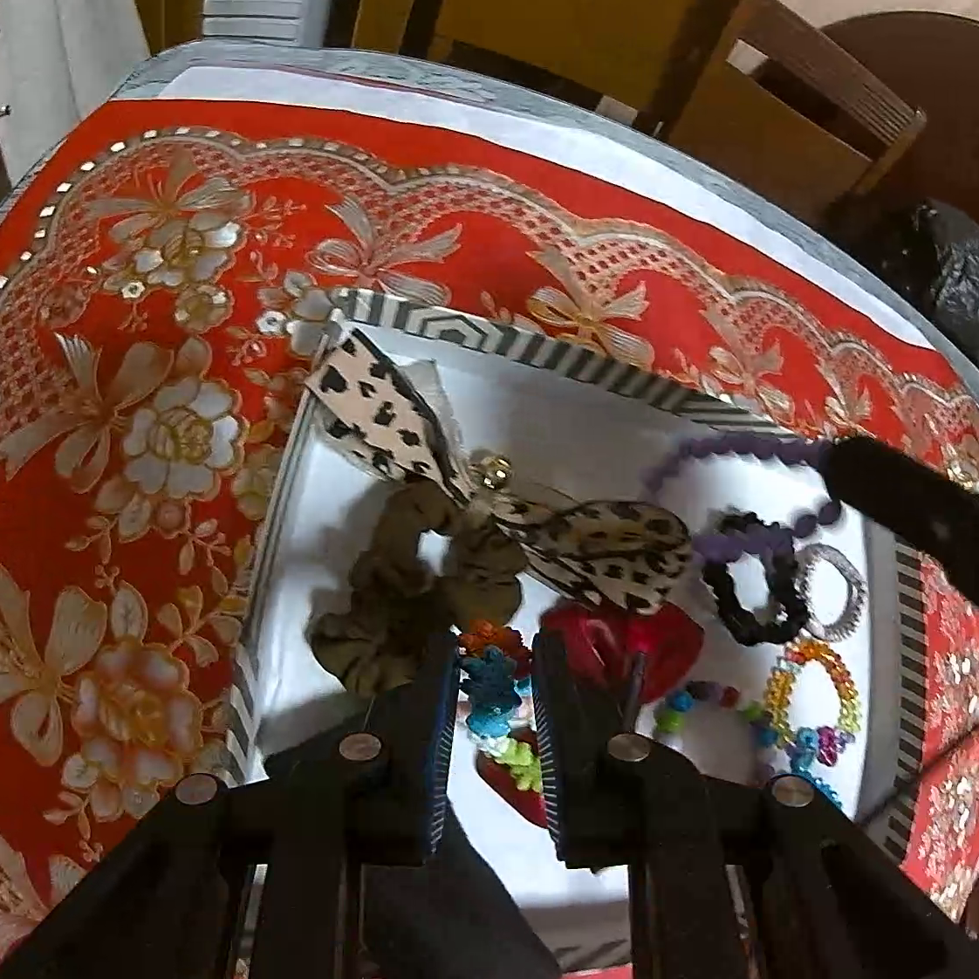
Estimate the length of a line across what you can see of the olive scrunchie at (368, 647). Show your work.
Real size ≈ 7.0 cm
Edges: (359, 694), (475, 520)
Size in the image = √((475 − 359)² + (694 − 520)²) = 209 px
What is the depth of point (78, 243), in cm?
17.9
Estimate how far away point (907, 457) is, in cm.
11.0
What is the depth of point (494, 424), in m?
0.216
